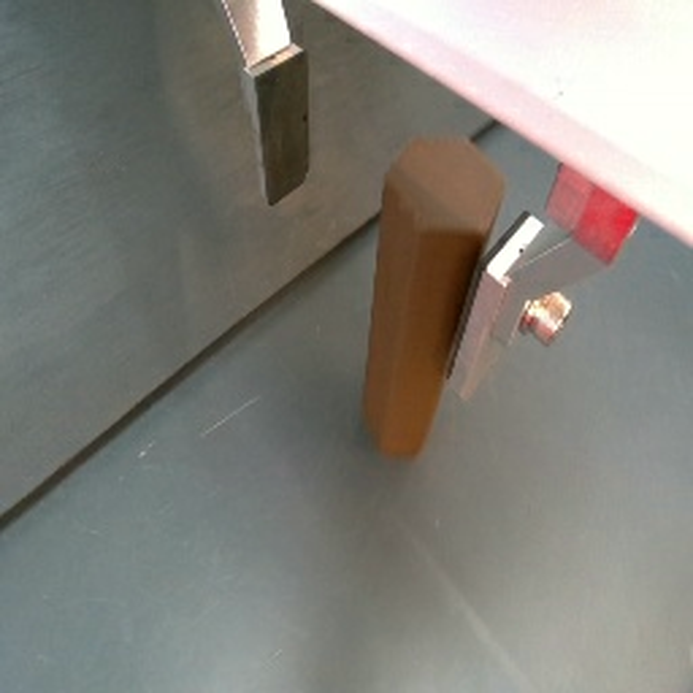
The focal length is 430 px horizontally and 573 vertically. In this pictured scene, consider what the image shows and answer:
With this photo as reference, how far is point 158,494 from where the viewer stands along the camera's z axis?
7.01 inches

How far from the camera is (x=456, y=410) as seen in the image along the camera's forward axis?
0.198 m

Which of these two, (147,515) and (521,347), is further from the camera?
(521,347)

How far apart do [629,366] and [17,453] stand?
0.909 ft

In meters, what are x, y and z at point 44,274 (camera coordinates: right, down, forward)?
(-0.116, -0.022, 0.166)

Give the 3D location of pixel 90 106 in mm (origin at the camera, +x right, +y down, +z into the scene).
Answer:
(-100, -74, 170)

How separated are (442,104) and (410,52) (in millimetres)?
201

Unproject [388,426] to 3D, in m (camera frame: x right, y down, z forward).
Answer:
(0.020, 0.023, 0.171)

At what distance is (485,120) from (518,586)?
0.223 metres

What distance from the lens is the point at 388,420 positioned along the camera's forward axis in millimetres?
167

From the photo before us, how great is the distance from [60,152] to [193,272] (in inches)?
2.39

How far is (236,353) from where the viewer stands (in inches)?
8.24

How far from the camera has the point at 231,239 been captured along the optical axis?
0.202 m

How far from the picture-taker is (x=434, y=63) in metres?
0.078

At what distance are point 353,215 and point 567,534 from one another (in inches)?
6.12

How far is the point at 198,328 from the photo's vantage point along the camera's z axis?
0.649 ft

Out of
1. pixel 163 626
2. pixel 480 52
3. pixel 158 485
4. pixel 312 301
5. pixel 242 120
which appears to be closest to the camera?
pixel 480 52

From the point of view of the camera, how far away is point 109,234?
0.579 feet

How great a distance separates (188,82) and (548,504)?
20.9 cm

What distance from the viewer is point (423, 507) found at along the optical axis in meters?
0.177

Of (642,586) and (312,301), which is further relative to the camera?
(312,301)

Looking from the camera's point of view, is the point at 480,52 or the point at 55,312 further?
the point at 55,312

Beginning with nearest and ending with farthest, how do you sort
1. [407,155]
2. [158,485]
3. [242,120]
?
[407,155]
[158,485]
[242,120]
